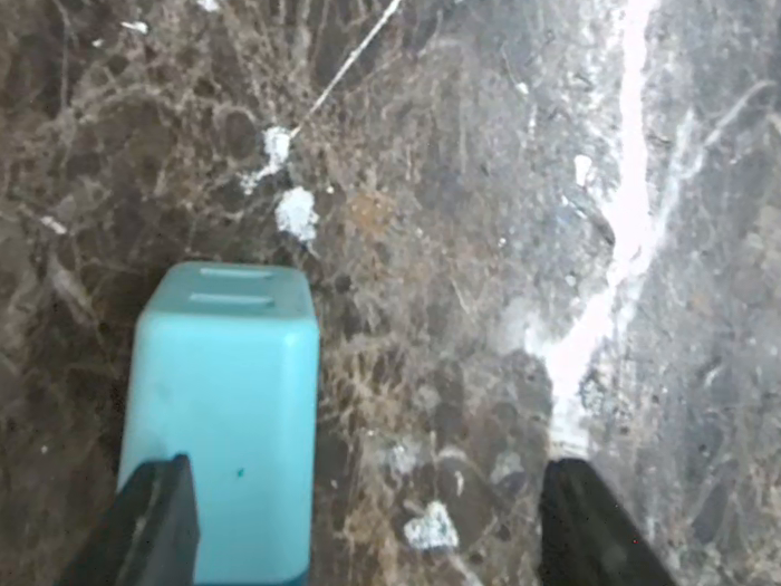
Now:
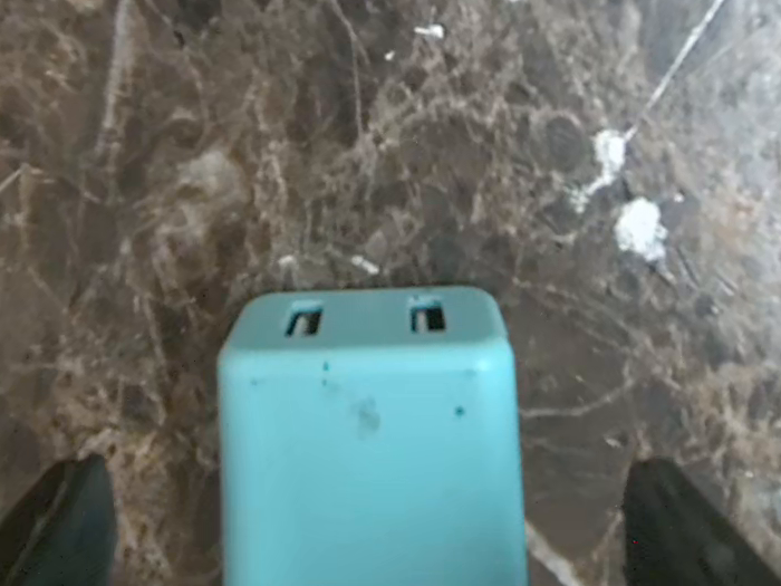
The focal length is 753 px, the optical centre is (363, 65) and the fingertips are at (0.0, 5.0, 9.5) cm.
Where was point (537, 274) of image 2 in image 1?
[206, 245]
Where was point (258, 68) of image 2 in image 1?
out of view
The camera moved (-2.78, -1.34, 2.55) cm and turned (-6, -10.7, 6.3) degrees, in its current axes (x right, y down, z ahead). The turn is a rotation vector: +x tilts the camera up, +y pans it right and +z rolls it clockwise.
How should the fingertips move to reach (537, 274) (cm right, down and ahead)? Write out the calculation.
In image 1: (206, 245)
Lens distortion: small
Without the rotation = (206, 245) rotated by (6, 10.7, -6.3) degrees = (366, 169)
Parallax in x = 366 - 537 = -171 px
Pixels from centre = 366 - 363 = 3 px
Depth = (focal length * move right - pixels from centre * move ahead) / parallax = (753 * (-2.78) - 3 * 2.55) / (-171) = (-2093.34 - 7.65) / (-171) = -2100.99 / (-171) = 12.3 cm
Right of the camera ≈ 2.8 cm
Down from the camera ≈ 3.2 cm
Offset = (right, down, depth) - fingertips = (2.8, 3.2, 12.3) - (0.0, 5.0, 9.5) = (2.8, -1.8, 2.8) cm
Between the fingers? no
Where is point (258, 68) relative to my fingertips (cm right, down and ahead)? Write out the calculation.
In image 1: out of view, so can't triangulate
Depth by eye ≈ 12.0 cm
Right of the camera = (x - centre x) * depth / focal length = (258 - 363) * 12.0 / 753 = -1.7 cm
Down from the camera = (y - centre y) * depth / focal length = (68 - 65) * 12.0 / 753 = 0.0 cm
Offset = (right, down, depth) - fingertips = (-1.7, 0.0, 12.0) - (0.0, 5.0, 9.5) = (-1.7, -5.0, 2.5) cm
Between the fingers? no
